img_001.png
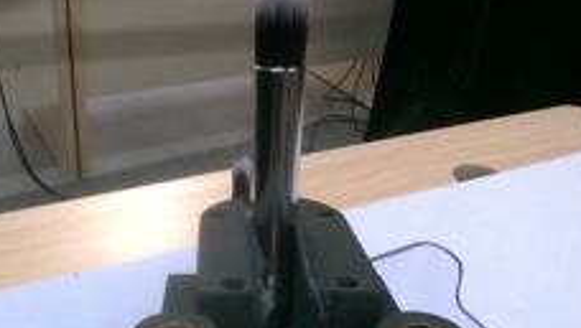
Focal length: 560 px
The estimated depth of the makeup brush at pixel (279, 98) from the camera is 9 cm.
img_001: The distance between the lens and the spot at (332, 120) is 214 cm.
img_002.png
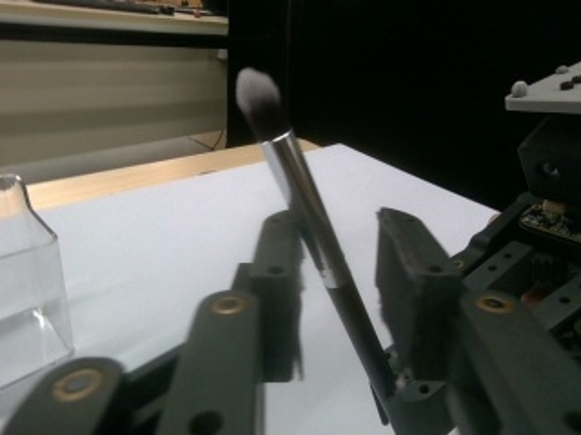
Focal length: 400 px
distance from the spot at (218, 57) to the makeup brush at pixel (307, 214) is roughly 187 cm
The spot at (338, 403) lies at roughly 24 cm from the camera.
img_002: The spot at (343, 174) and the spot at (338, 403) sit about 37 cm from each other.
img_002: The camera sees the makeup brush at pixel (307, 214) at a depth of 9 cm.
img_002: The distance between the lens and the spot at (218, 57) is 178 cm.
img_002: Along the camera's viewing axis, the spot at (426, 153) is 120 cm out.
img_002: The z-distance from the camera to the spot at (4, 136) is 130 cm.
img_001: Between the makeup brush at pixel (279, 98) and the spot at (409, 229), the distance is 30 cm.
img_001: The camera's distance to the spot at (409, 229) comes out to 38 cm.
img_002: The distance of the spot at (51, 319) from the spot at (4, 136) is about 137 cm.
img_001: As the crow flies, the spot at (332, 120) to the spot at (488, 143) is 159 cm.
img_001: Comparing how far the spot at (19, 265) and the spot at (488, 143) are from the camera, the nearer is the spot at (19, 265).
